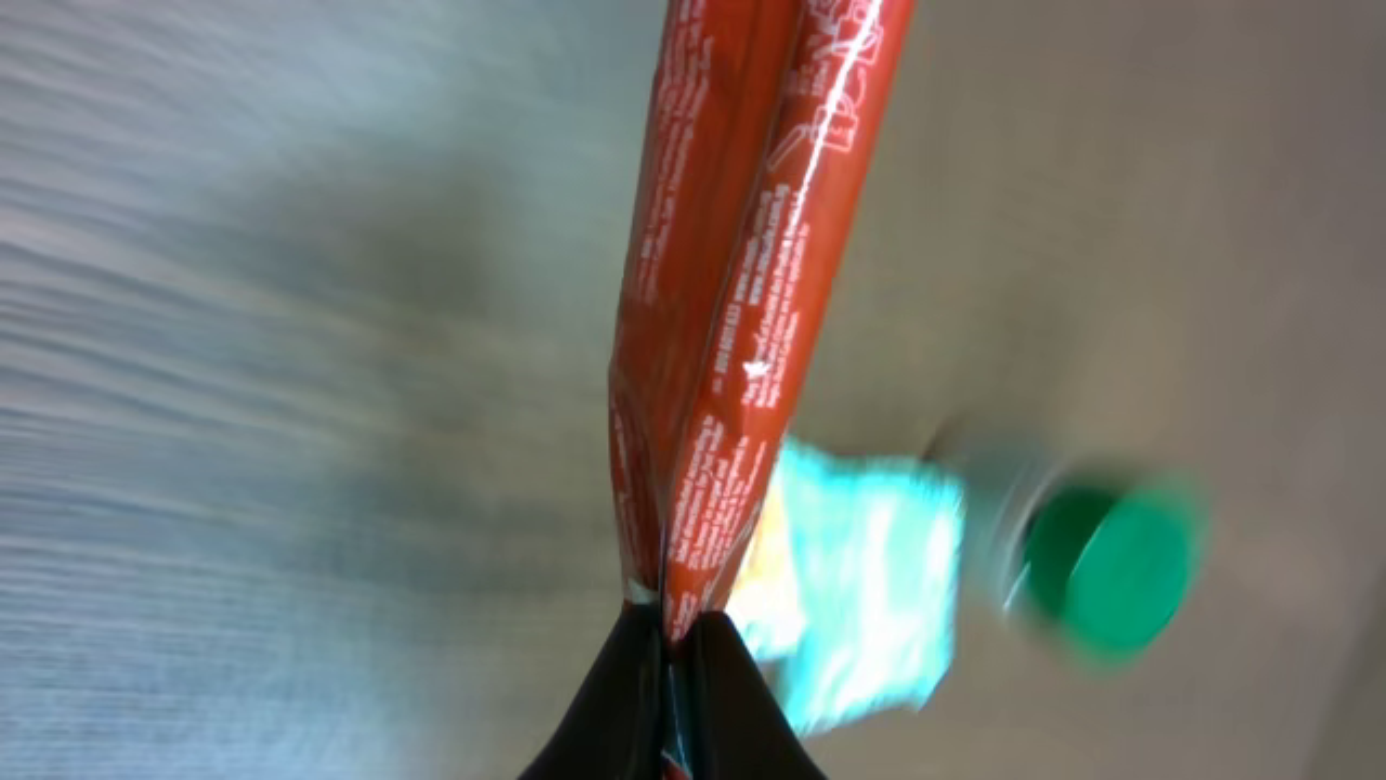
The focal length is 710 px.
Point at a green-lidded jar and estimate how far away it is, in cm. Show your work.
Position in the image: (1079, 529)
Edge pixels: (1036, 619), (1075, 459)
Size in the image = sqrt((1075 - 1036)**2 + (619 - 459)**2) = 165 px
Real size ~ 5.9 cm
Depth = focal length * real size / size in the image = 710 * 5.9 / 165 = 25.4 cm
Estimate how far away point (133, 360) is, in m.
0.189
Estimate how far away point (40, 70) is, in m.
0.170
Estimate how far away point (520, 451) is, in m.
0.235
